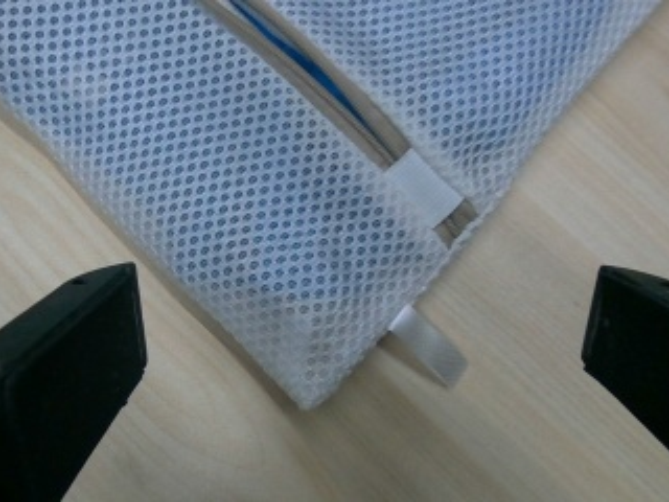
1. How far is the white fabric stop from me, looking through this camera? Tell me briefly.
From the lens, the white fabric stop is about 15.7 cm away.
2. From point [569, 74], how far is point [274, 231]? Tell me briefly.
As the crow flies, point [569, 74] to point [274, 231] is 12.2 cm.
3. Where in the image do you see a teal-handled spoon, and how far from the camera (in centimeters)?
I can't spot any teal-handled spoon.
